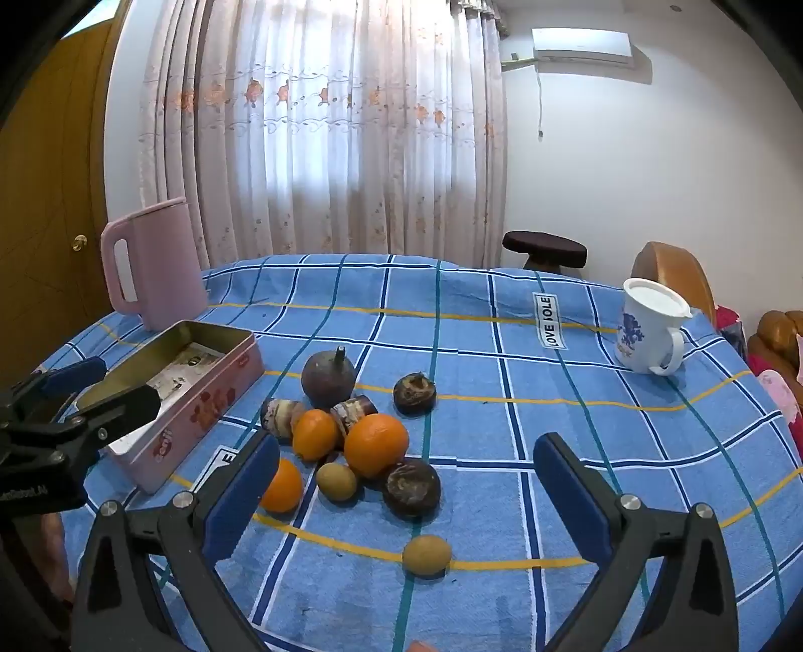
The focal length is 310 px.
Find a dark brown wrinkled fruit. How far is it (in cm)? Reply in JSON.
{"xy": [327, 376], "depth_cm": 25.4}
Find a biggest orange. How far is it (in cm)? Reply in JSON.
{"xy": [377, 442], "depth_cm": 19.1}
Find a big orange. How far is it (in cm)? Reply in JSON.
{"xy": [285, 490], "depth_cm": 16.9}
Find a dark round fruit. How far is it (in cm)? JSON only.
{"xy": [411, 490], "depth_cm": 17.7}
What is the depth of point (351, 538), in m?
0.16
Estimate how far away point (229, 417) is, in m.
0.25
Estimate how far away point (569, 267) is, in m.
1.96
